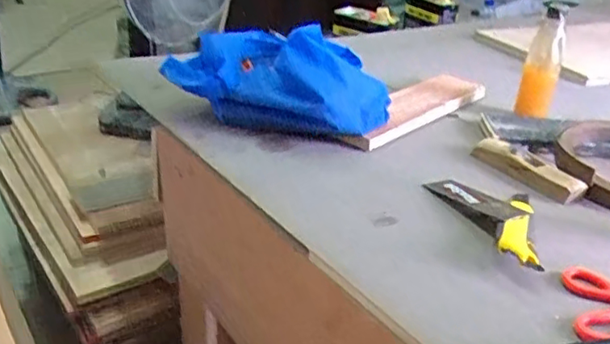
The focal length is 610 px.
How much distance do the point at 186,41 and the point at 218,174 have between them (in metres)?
0.683

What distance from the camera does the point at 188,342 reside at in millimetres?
1118

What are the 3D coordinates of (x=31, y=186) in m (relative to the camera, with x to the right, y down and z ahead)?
(-0.544, 0.028, 1.217)

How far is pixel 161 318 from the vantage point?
1078 mm

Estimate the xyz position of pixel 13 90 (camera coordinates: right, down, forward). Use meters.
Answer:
(-1.061, -0.298, 2.223)

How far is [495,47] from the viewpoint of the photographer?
1.299 metres

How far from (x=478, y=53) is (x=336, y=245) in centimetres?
80.9

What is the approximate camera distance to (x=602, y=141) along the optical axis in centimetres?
82.6

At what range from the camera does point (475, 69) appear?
1232 mm

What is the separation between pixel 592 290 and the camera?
572 mm

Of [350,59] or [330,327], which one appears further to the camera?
[350,59]

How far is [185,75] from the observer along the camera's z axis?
2.536 ft

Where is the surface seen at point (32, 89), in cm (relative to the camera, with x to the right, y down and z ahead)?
(-103.7, -31.5, 232.8)

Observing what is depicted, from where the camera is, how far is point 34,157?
1284 mm

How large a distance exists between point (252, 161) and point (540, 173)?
35.4cm

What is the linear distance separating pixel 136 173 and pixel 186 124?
0.499 m

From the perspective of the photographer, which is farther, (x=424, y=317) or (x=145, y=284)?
(x=145, y=284)

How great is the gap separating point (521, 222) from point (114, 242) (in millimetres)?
732

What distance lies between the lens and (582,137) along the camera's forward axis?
32.27 inches

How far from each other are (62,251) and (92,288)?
0.331 ft

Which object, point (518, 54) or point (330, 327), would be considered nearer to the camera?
point (330, 327)

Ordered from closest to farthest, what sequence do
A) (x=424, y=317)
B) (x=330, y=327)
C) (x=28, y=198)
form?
(x=424, y=317)
(x=330, y=327)
(x=28, y=198)

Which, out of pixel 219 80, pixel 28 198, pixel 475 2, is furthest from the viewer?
pixel 475 2
